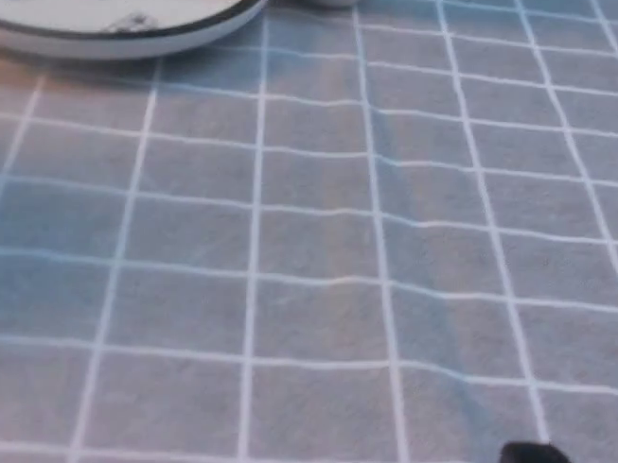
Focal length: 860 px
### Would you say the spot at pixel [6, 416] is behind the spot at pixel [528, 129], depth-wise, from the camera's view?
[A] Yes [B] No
[B] No

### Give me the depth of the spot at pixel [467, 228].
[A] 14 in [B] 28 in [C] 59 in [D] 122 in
[A] 14 in

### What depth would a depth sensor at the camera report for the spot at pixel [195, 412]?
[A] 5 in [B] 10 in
[B] 10 in

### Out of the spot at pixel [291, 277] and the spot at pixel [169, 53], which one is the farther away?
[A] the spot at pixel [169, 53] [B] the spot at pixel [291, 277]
[A] the spot at pixel [169, 53]

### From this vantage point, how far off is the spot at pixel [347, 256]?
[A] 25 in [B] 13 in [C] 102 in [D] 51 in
[B] 13 in

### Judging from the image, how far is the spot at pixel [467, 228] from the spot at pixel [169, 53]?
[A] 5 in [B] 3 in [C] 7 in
[C] 7 in

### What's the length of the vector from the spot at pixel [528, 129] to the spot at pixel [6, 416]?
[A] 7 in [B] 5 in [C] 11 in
[C] 11 in

